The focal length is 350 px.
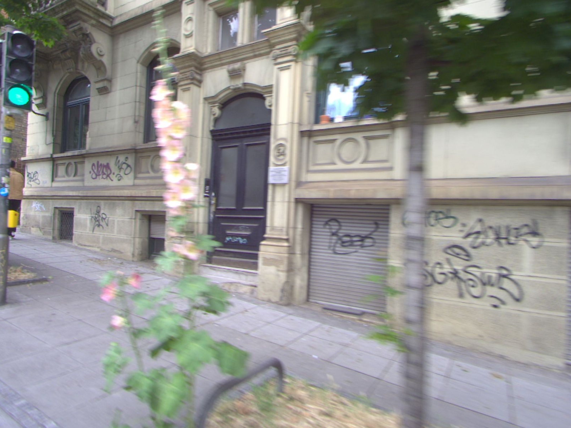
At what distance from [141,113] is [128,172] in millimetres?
1254

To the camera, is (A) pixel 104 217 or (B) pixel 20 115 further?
(A) pixel 104 217

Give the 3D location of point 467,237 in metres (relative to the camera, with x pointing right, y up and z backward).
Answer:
(2.14, -0.27, -4.18)

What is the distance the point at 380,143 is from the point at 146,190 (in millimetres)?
4627

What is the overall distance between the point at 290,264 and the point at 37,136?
8569 millimetres

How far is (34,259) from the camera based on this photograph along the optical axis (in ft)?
21.4

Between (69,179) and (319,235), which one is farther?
(69,179)

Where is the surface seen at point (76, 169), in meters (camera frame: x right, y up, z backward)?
(-5.17, 1.06, -8.66)

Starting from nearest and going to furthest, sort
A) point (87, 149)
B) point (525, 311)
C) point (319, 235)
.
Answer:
1. point (525, 311)
2. point (319, 235)
3. point (87, 149)

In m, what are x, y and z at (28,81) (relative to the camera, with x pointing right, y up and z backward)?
(-2.95, 1.46, -4.02)

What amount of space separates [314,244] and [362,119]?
11.1 ft

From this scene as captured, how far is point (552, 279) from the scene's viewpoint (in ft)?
12.4

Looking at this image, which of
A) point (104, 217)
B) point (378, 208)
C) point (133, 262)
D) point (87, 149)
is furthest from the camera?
point (87, 149)

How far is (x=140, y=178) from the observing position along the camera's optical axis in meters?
7.37

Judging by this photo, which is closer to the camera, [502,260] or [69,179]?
[502,260]

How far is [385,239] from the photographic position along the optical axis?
501cm

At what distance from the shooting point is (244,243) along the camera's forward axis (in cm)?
614

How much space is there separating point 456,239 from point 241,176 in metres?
3.58

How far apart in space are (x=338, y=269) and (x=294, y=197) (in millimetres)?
1238

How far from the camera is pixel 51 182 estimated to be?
29.9 ft

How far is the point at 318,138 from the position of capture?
5.34m

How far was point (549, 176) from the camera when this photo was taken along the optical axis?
12.8ft

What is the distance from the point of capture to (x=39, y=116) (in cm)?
949
